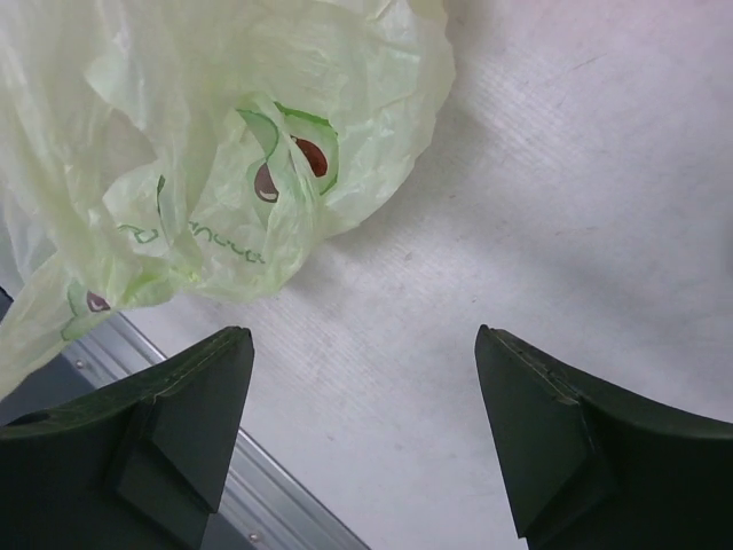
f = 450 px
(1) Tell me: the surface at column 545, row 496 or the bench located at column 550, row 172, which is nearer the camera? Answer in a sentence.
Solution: Out of the surface at column 545, row 496 and the bench located at column 550, row 172, closest to the camera is the surface at column 545, row 496.
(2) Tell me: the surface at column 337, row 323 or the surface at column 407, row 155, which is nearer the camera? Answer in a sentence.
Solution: Out of the surface at column 337, row 323 and the surface at column 407, row 155, closest to the camera is the surface at column 407, row 155.
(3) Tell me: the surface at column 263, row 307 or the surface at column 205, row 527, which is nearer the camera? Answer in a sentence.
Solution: Out of the surface at column 263, row 307 and the surface at column 205, row 527, closest to the camera is the surface at column 205, row 527.
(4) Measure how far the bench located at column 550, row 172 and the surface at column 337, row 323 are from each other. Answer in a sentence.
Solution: A straight line from the bench located at column 550, row 172 to the surface at column 337, row 323 would be 7.2 in long.
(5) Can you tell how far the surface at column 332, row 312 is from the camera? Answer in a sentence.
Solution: The estimated depth of the surface at column 332, row 312 from the camera is 13.7 in.
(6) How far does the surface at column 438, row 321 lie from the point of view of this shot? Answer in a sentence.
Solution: The camera sees the surface at column 438, row 321 at a depth of 12.6 in.
